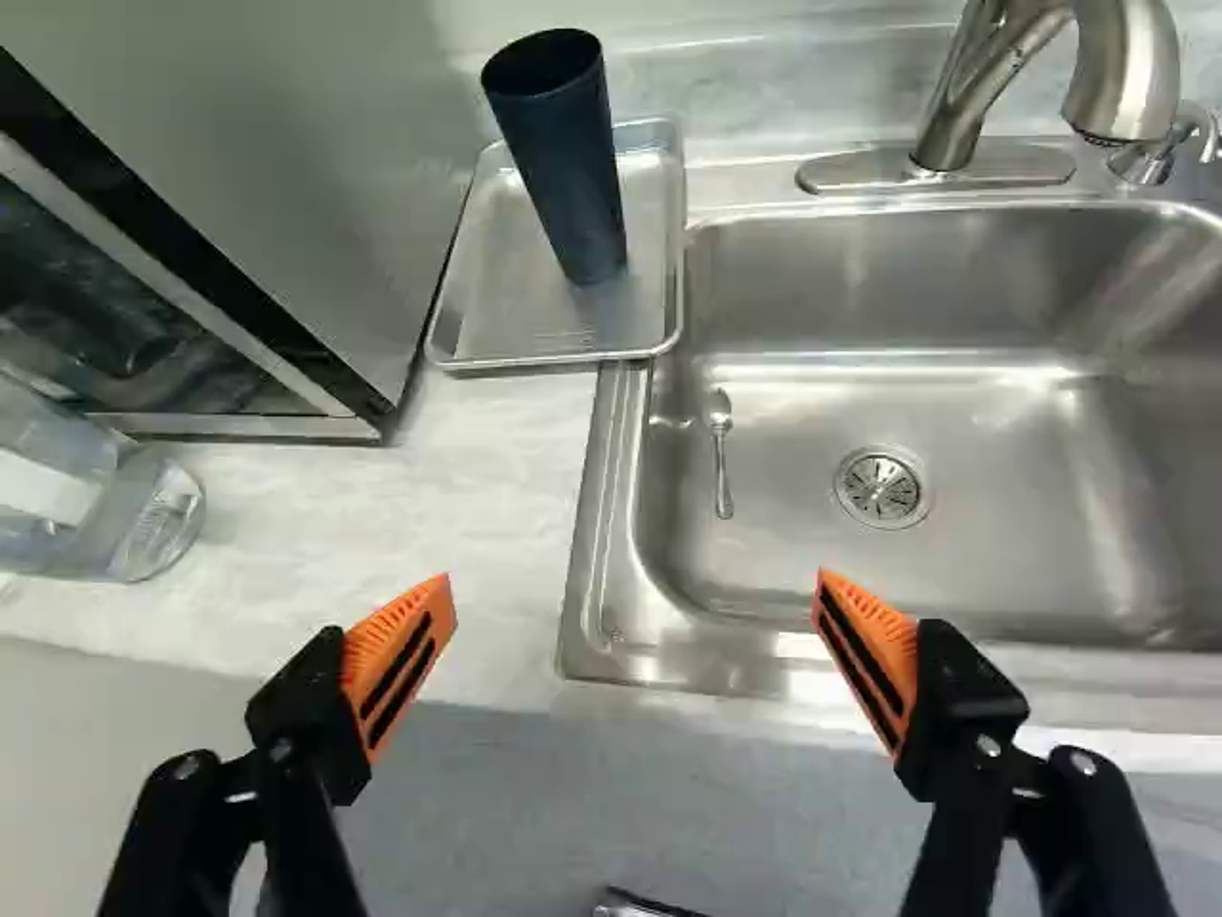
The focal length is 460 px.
- range the sink to the faucet: 52 cm.
- the cup real width: 8 cm.
- front-most of the drain, the faucet: The faucet.
- width across the drain: 10 cm.
- nearest pick (the metal tray, the sink): The sink.
